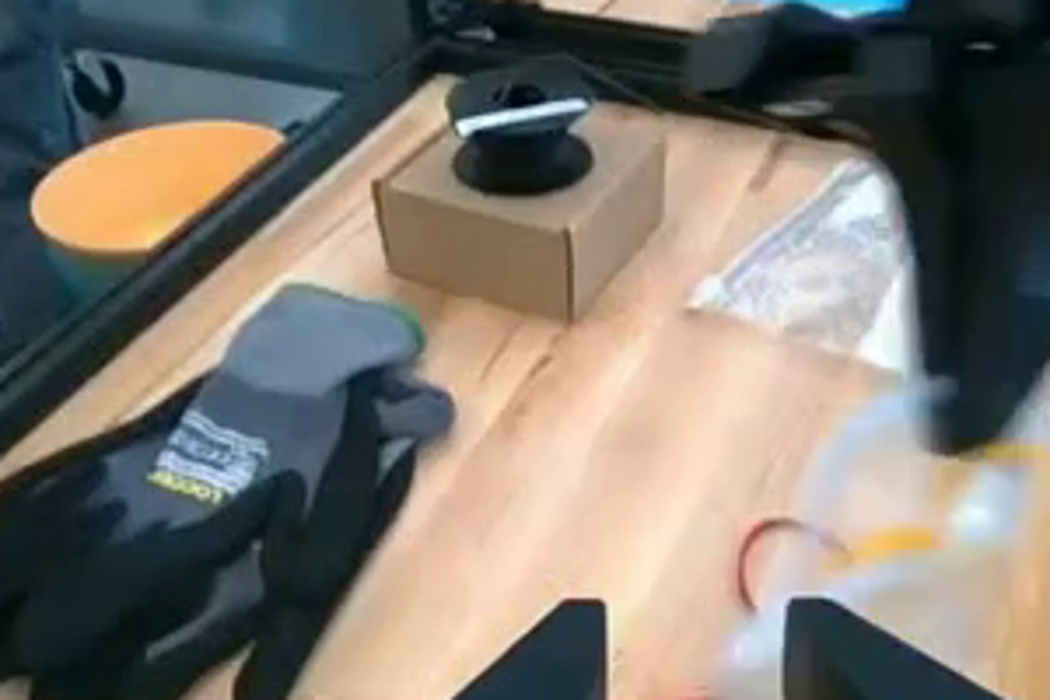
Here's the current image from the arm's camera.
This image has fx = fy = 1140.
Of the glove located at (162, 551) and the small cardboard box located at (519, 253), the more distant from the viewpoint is the small cardboard box.
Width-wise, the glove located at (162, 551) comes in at 18.6 centimetres.
